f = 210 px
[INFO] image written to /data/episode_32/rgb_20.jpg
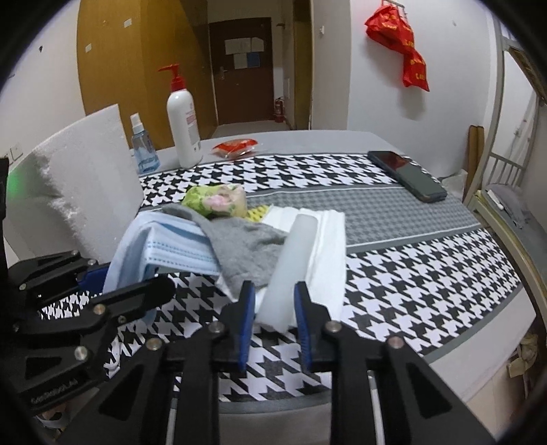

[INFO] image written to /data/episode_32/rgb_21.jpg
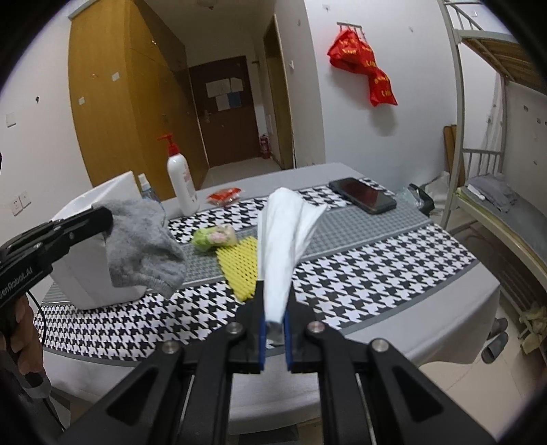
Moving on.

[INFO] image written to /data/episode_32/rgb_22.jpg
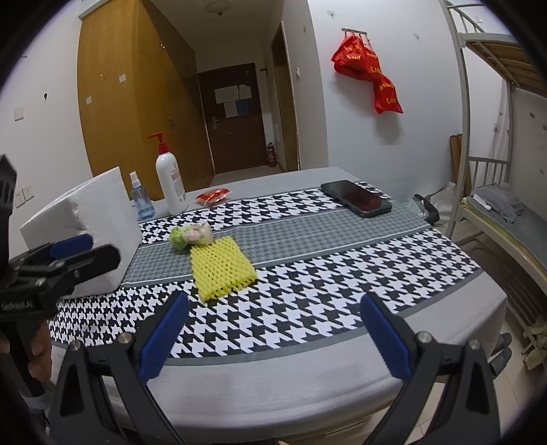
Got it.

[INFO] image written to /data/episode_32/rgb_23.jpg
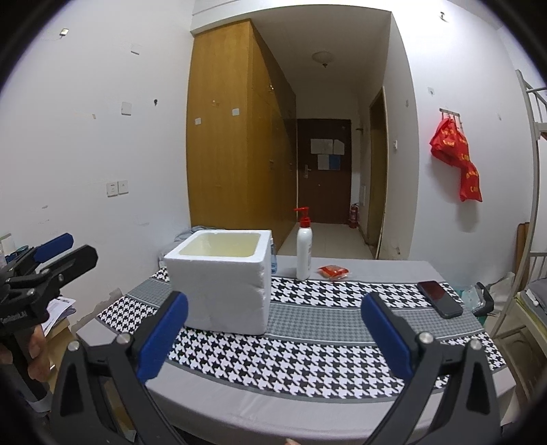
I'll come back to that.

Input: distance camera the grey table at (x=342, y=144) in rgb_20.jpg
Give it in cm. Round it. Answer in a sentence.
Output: It's 42 cm away.
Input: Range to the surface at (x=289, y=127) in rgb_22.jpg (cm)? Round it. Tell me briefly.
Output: Close to 259 cm.
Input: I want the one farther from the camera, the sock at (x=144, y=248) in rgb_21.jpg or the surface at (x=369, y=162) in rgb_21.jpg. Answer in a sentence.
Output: That would be the surface at (x=369, y=162) in rgb_21.jpg.
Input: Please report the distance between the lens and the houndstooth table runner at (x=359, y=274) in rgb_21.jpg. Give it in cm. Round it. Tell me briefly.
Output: Roughly 26 cm.
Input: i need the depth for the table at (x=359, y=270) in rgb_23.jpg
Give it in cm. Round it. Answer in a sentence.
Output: I'd estimate 61 cm.
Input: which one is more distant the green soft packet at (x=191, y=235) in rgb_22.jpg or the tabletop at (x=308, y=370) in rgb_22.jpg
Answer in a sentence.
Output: That's the green soft packet.
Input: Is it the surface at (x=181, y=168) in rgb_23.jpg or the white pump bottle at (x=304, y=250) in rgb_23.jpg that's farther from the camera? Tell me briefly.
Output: Probably the surface at (x=181, y=168) in rgb_23.jpg.
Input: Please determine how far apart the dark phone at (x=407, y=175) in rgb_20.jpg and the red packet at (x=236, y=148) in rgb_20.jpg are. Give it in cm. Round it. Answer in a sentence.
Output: The distance is about 30 cm.
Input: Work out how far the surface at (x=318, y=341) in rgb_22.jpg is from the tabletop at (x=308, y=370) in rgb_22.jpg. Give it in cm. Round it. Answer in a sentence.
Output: That's roughly 3 cm.
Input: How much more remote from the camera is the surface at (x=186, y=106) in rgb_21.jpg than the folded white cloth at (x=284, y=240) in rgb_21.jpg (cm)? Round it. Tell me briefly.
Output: 241 cm behind.
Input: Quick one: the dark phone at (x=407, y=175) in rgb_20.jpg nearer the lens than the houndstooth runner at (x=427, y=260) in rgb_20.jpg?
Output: No
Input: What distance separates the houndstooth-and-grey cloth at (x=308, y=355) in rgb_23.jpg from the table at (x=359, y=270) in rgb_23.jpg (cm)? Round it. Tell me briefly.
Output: About 37 cm, straight-line.
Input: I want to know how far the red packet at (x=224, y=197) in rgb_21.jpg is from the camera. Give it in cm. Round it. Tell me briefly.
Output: Estimated at 48 cm.
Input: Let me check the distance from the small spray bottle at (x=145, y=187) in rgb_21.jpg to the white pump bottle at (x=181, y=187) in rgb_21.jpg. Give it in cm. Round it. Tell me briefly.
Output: Best guess: 11 cm.
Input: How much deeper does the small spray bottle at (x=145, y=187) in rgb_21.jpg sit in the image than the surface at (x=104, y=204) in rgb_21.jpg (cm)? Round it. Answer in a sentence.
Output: The small spray bottle at (x=145, y=187) in rgb_21.jpg sits 31 cm further back.
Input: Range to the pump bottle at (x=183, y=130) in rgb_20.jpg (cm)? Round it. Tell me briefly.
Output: About 30 cm from the camera.
